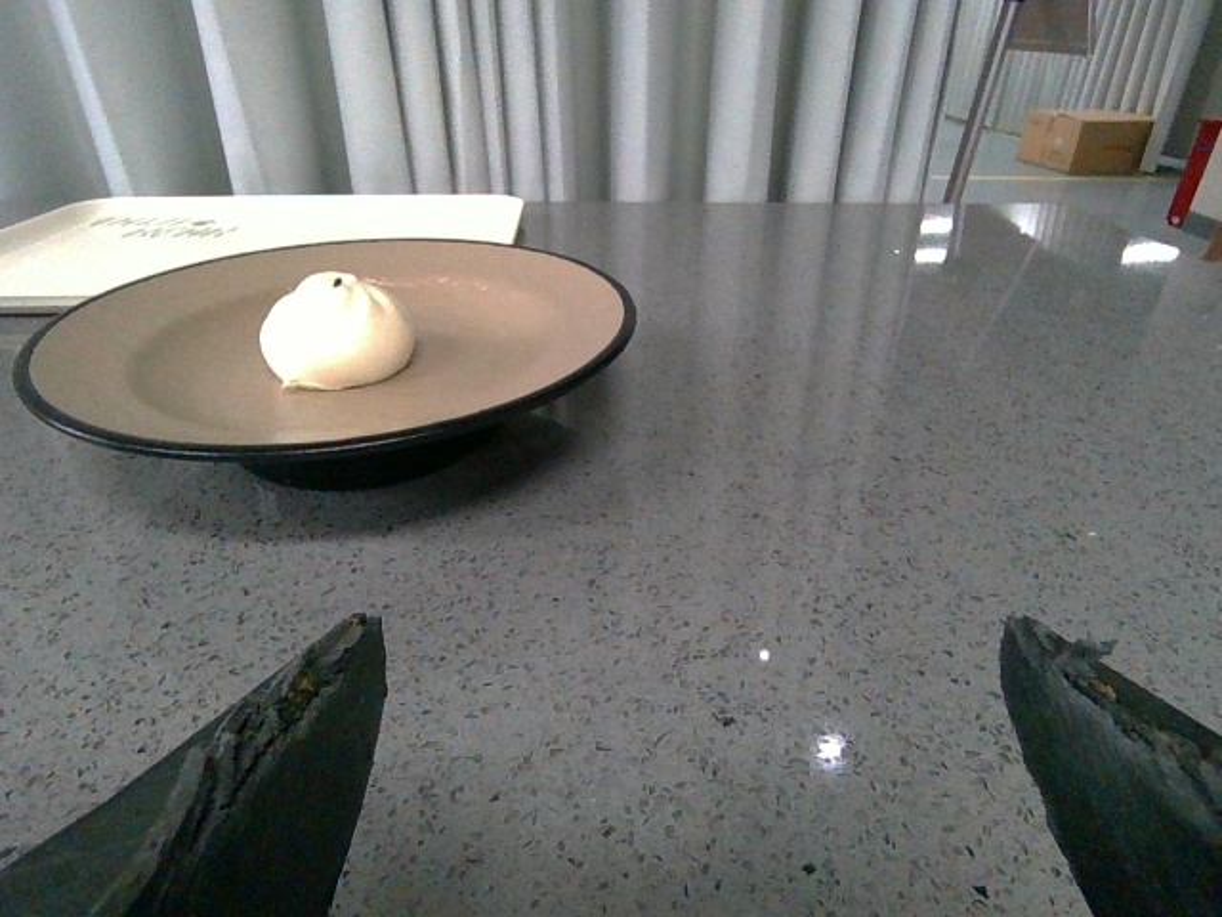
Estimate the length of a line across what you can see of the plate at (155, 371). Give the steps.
Real size ≈ 21.3 cm
Opposite edges: (17, 390), (635, 312)
Size in the image = √((635 − 17)² + (390 − 312)²) = 623 px
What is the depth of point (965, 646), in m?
0.208
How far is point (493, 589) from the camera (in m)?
0.228
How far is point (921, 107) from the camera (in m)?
0.677
